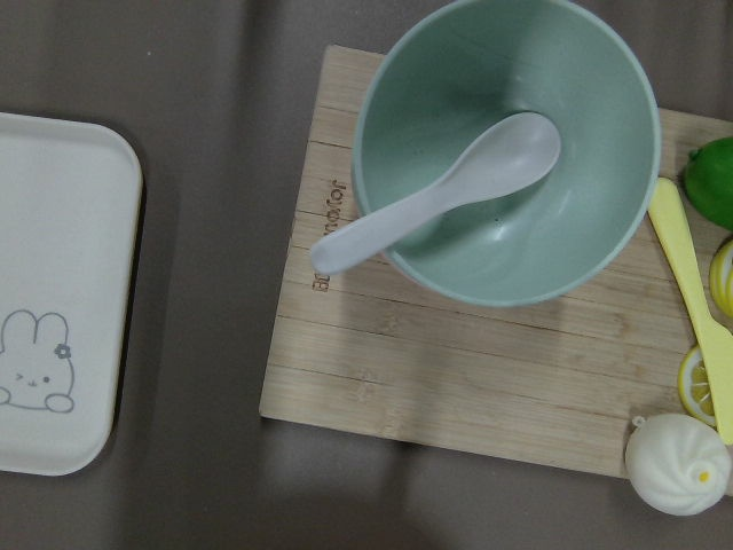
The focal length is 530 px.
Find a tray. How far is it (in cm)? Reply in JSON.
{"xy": [57, 288], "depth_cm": 33.7}
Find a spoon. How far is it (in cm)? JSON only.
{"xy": [504, 150], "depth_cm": 27.0}
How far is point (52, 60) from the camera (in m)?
0.341
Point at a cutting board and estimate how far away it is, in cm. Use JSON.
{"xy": [458, 367], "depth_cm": 33.3}
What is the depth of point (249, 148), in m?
0.343
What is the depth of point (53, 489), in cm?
33.4
